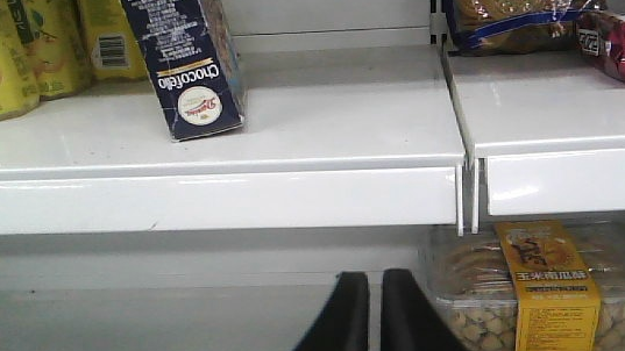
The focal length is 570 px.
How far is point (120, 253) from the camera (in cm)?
73.9
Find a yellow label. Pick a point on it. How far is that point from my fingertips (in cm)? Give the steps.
Where the fingertips would meet: at (371, 314), depth ~ 12.0 cm
Yellow label: at (559, 295), depth ~ 52.3 cm
Forward = object depth - fingertip depth = 52.3 - 12.0 = 40.3 cm
Right of the fingertips ~ 17.1 cm
Down from the fingertips ~ 8.3 cm
Distance = sqrt(forward**2 + right**2 + down**2) = sqrt(40.3**2 + 17.1**2 + 8.3**2) = 44.6 cm
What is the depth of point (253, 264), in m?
0.727
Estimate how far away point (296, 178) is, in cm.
29.1
